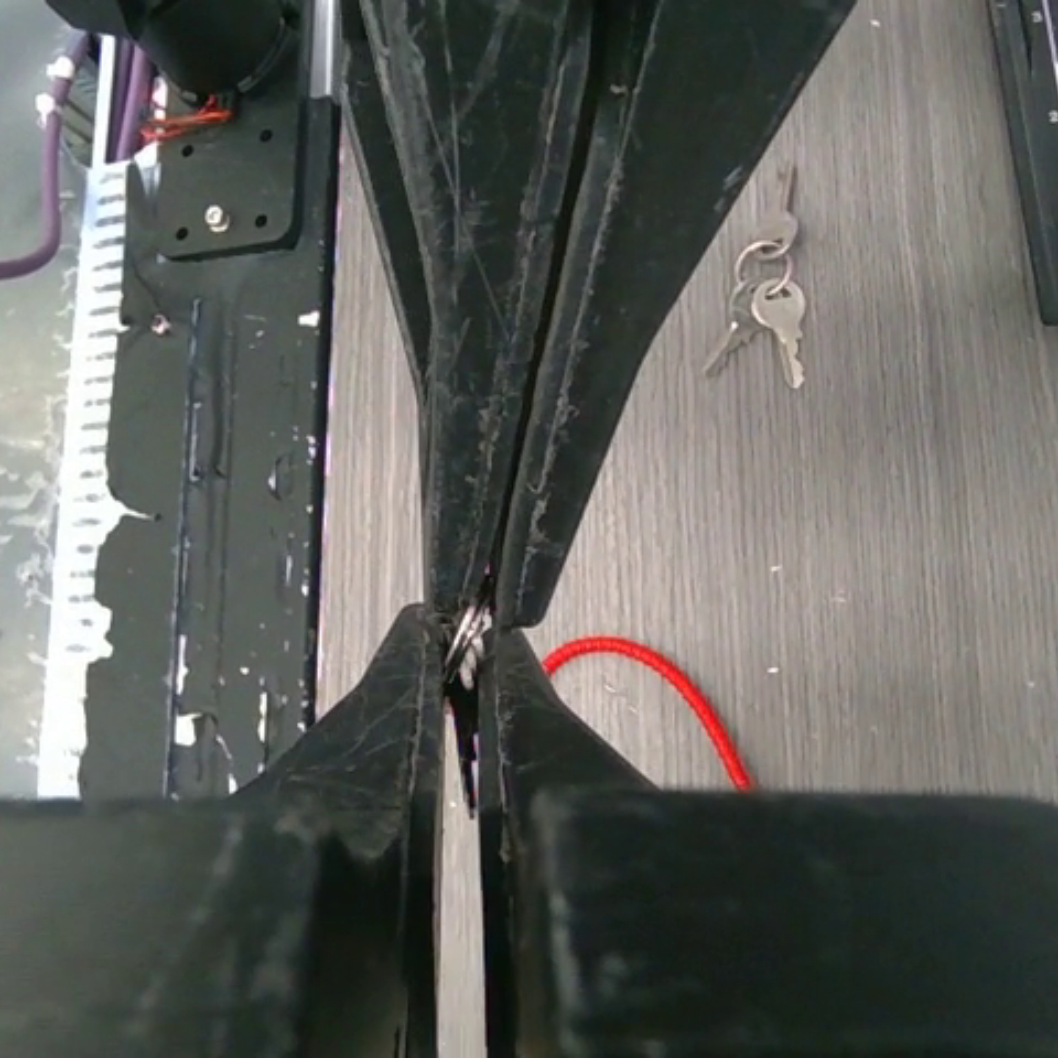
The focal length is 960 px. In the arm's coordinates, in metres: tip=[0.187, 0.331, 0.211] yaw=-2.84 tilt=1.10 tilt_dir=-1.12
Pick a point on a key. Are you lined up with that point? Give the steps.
Key: at (774, 296)
Where the gripper would land if lowered straight down: (640, 687)
Offset right in the picture: about 0.054 m
Offset up in the picture: about 0.138 m
Picture right, in the arm's axes = (cos(yaw), sin(yaw)) = (cos(-2.84), sin(-2.84)) = (-0.955, -0.297)
Picture up, in the arm's axes = (-sin(yaw), cos(yaw)) = (0.297, -0.955)
Move = offset right * picture right + offset up * picture up = 0.054 * (-0.955, -0.297) + 0.138 * (0.297, -0.955) = (-0.011, -0.148) m
Goal = tip + move = (0.187, 0.331) + (-0.011, -0.148) = (0.176, 0.183) m
Length of the move = sqrt((-0.011)^2 + (-0.148)^2) = 0.148 m
Lined up (within 0.02 m)? 0.148 >= 0.02, so no
